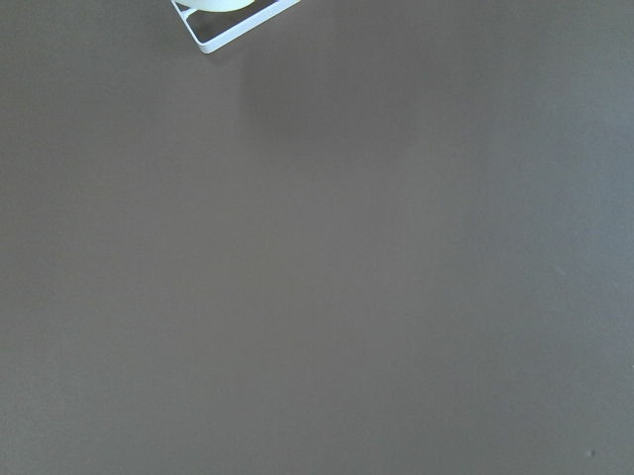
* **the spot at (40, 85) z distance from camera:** 31.9 cm.
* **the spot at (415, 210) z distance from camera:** 33.2 cm.
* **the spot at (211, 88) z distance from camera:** 32.5 cm.
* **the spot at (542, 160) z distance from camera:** 33.7 cm.
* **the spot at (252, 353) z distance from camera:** 32.6 cm.
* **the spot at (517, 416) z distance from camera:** 33.6 cm.
